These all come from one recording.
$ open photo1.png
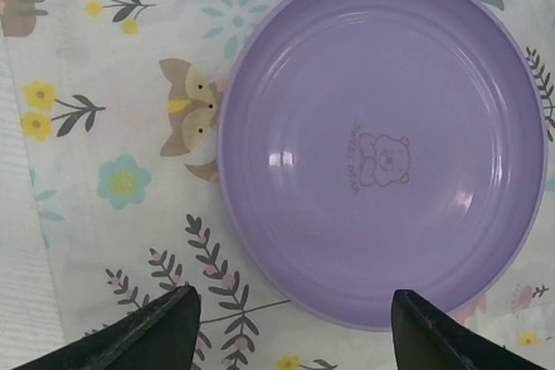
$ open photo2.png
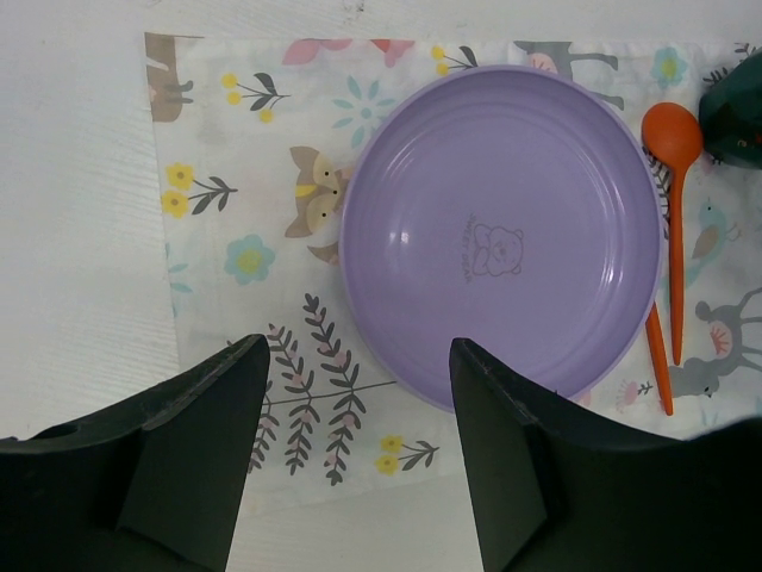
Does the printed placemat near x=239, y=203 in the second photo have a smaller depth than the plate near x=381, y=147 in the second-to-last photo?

yes

